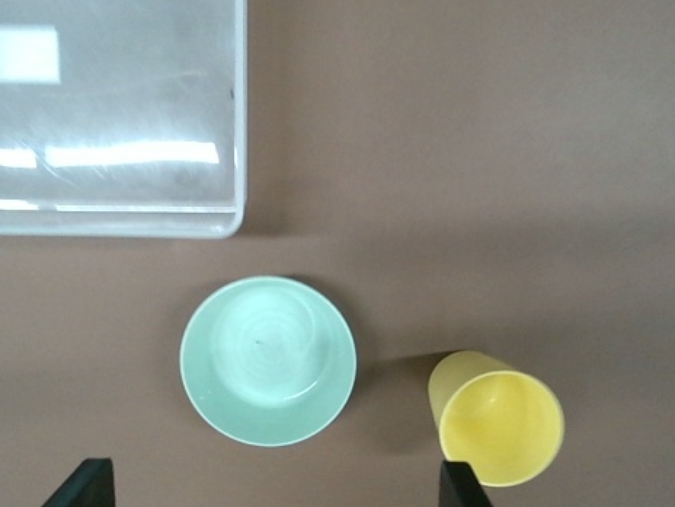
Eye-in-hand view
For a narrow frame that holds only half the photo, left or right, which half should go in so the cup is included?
right
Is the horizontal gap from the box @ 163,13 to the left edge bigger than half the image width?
no
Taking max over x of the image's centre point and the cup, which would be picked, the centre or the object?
the object
